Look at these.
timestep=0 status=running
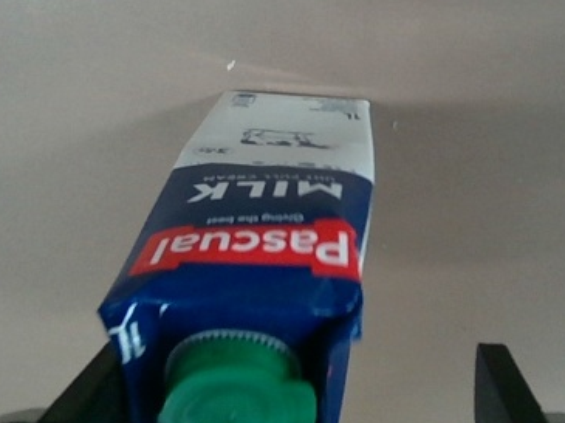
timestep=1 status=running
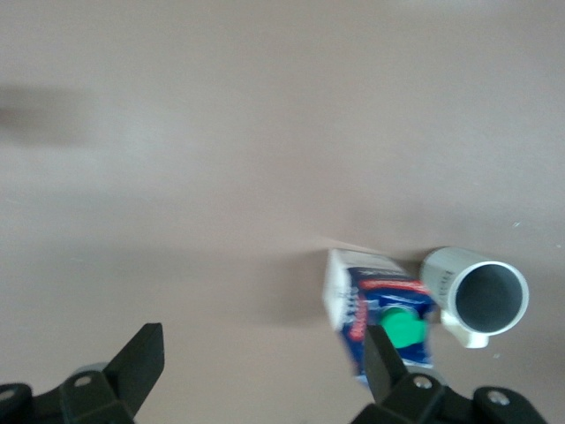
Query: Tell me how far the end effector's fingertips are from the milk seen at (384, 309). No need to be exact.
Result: 14 centimeters
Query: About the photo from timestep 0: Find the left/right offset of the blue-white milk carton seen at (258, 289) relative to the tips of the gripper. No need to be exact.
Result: 1 centimeter left
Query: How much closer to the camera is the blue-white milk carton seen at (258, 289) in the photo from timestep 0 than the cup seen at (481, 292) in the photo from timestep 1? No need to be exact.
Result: 28 centimeters
